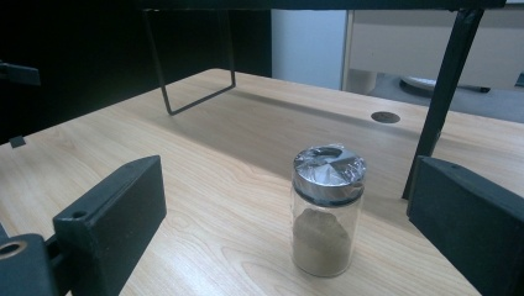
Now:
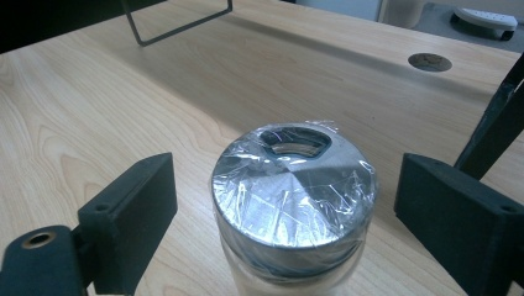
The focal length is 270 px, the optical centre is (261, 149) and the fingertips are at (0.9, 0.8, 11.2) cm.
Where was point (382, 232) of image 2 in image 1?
[370, 218]
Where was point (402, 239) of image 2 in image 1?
[386, 222]
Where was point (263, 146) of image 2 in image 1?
[313, 155]
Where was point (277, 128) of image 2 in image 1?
[317, 147]
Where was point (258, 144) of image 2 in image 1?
[310, 155]
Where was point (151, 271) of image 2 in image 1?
[229, 255]
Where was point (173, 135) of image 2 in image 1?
[217, 174]
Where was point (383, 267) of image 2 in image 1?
[375, 236]
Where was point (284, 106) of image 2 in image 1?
[293, 151]
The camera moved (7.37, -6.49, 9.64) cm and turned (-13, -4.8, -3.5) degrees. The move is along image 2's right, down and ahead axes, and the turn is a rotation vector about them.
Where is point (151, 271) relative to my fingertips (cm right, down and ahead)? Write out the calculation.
Same point in image 1: (229, 255)
Lens distortion: small
With the camera's turn undone = (229, 255) rotated by (13, 4.8, 3.5) degrees = (249, 187)
Parallax in x = 249 − 151 = 98 px
Pixels from centre = 249 − 261 = -12 px
Depth = (focal length × move right − pixels from centre × move ahead) / parallax = (270 × 7.37 − (-12) × 9.64) / 98 = (1989.9 − (-115.68)) / 98 = 2105.58 / 98 = 21.5 cm
Right of the camera ≈ -8.8 cm
Down from the camera ≈ 9.9 cm
From the fingertips = (right, down, depth) − fingertips = (-8.8, 9.9, 21.5) − (0.9, 0.8, 11.2) = (-9.7, 9.1, 10.3) cm
If I closed now, would that point be between the fingertips? no
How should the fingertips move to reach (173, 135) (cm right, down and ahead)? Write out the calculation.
Same point in image 1: (217, 174)
Lens distortion: small
With the camera's turn undone = (217, 174) rotated by (13, 4.8, 3.5) degrees = (240, 110)
Parallax in x = 240 − 173 = 67 px
Pixels from centre = 240 − 261 = -21 px
Depth = (focal length × move right − pixels from centre × move ahead) / parallax = (270 × 7.37 − (-21) × 9.64) / 67 = (1989.9 − (-202.44)) / 67 = 2192.34 / 67 = 32.7 cm
Right of the camera = (x − centre x) × depth / focal length = (173 − 261) × 32.7 / 270 = -10.7 cm
Down from the camera = (y − centre y) × depth / focal length = (135 − 149) × 32.7 / 270 = -1.7 cm
From the fingertips = (right, down, depth) − fingertips = (-10.7, -1.7, 32.7) − (0.9, 0.8, 11.2) = (-11.6, -2.5, 21.5) cm
If I closed now, would that point be between the fingertips? no
